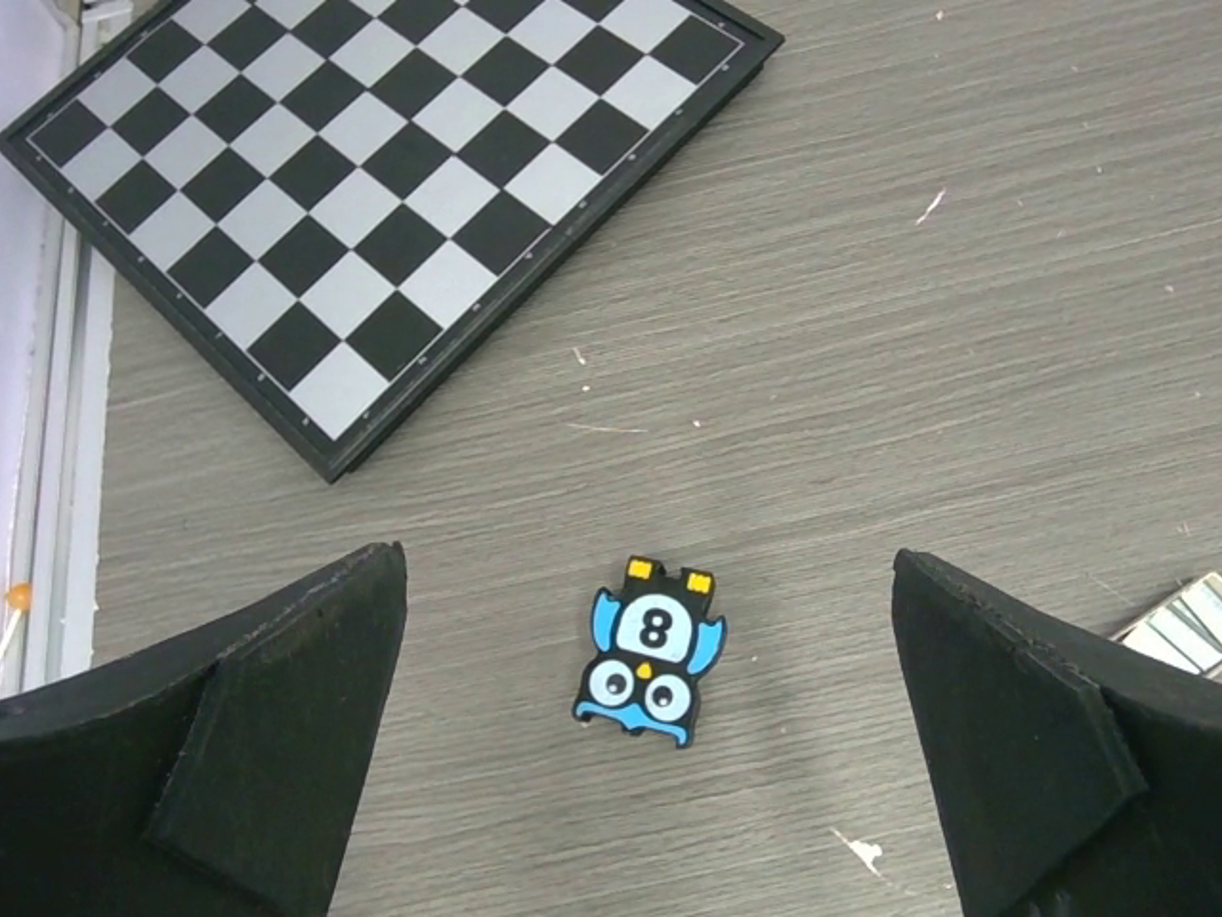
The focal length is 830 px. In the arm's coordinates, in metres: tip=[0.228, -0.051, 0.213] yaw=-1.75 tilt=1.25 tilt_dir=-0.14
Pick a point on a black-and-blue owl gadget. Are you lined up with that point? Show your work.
Black-and-blue owl gadget: pixel (650, 654)
Going straight down, the gripper lands at: (704, 683)
Gap right in the picture ≈ -0.021 m
Gap up in the picture ≈ 0.010 m
Picture right, in the arm's axes = (cos(yaw), sin(yaw)) = (cos(-1.75), sin(-1.75)) = (-0.178, -0.984)
Picture up, in the arm's axes = (-sin(yaw), cos(yaw)) = (0.984, -0.178)
Move = gap right × picture right + gap up × picture up = -0.021 × (-0.178, -0.984) + 0.010 × (0.984, -0.178) = (0.014, 0.019) m
New position = tip + move = (0.228, -0.051) + (0.014, 0.019) = (0.242, -0.032) m
Length of the move = √(0.014² + 0.019²) = 0.024 m
Lined up (within 0.02 m)? 0.024 ≥ 0.02, so no
